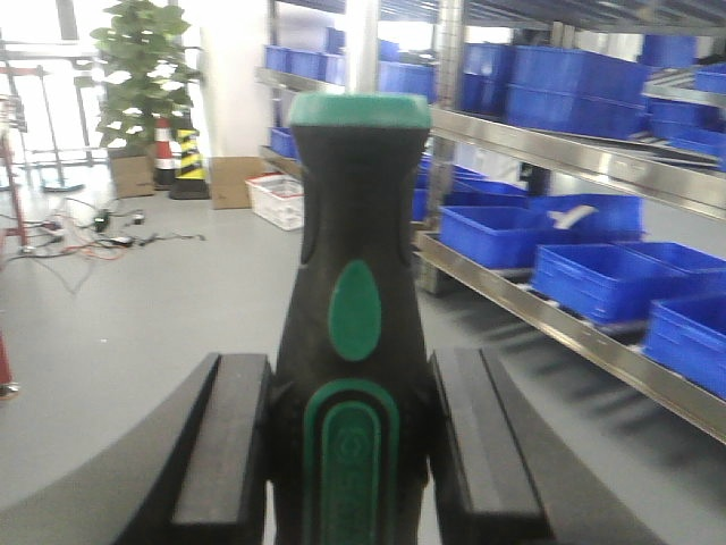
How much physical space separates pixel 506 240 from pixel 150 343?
140.6 cm

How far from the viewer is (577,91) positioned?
2055mm

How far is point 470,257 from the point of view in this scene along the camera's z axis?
2.160 metres

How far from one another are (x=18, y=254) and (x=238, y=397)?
3.277m

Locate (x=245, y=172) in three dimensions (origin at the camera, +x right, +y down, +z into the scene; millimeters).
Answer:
(-704, -510, 3691)

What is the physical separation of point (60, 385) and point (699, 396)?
1932mm

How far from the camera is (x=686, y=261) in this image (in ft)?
7.342

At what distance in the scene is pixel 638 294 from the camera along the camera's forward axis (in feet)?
5.791

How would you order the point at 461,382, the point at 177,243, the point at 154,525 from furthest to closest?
the point at 177,243 > the point at 461,382 > the point at 154,525

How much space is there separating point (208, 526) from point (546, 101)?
2305 millimetres

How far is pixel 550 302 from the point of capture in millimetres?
1891

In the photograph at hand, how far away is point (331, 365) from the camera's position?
0.098m

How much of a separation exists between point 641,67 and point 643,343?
1.102 metres

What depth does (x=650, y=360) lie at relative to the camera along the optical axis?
156.5 cm

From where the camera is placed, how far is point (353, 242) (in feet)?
0.333

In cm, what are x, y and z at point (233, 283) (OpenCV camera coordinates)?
(-57.0, 16.2, 267.7)

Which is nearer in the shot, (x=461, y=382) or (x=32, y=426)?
(x=461, y=382)

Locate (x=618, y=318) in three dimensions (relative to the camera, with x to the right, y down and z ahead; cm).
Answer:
(83.3, 21.6, 176.8)

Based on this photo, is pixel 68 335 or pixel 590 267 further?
pixel 68 335

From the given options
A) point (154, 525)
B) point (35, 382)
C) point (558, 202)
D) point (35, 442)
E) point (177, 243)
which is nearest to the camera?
point (154, 525)

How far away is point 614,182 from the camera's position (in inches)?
60.04

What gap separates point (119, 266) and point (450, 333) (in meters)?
1.667

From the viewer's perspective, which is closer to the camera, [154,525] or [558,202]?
[154,525]
